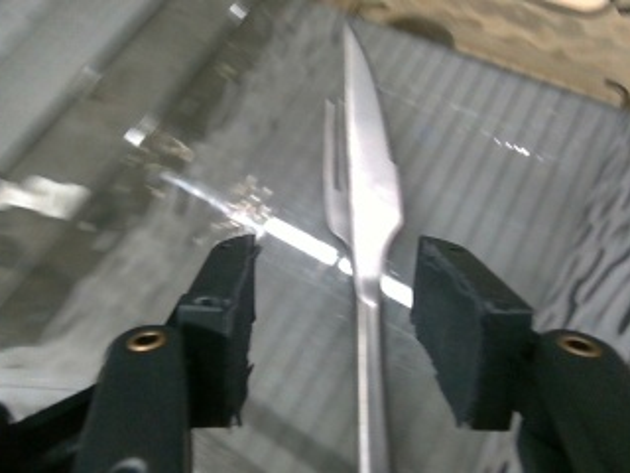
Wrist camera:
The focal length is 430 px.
Q1. So how far away from us is the metal fork at <367, 235> in this picture?
A1. 17.9 centimeters.

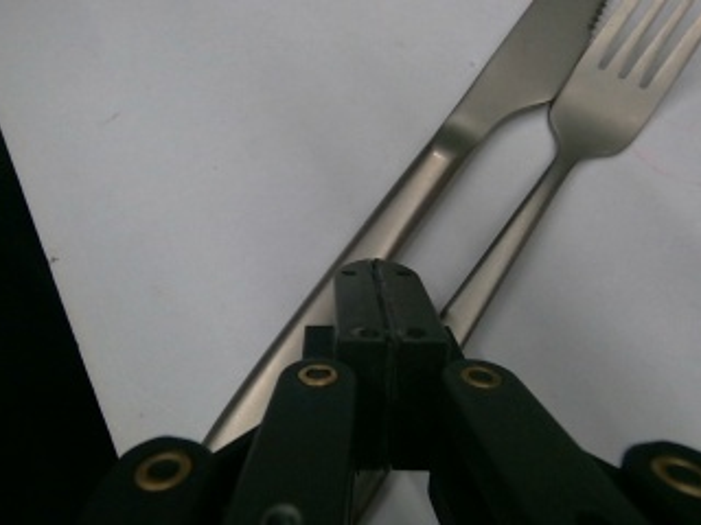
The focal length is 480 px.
Q2. So how far away from us is the fork at <607, 99> in this picture?
A2. 12.9 centimeters.

